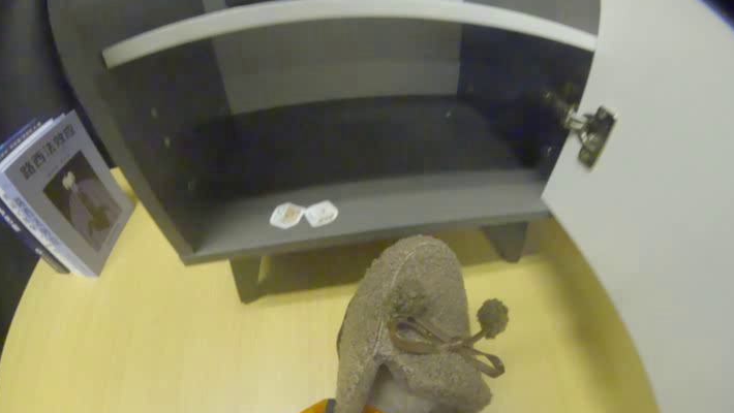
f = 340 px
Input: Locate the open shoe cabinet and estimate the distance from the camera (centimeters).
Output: column 341, row 214, 29.7 centimeters
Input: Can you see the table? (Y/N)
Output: Y
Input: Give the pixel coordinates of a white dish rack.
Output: I can't spot any white dish rack.
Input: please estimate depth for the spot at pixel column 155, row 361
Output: 28.5 centimeters
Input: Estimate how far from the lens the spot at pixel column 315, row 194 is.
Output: 31.9 centimeters
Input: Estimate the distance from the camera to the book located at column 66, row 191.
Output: 33.1 centimeters
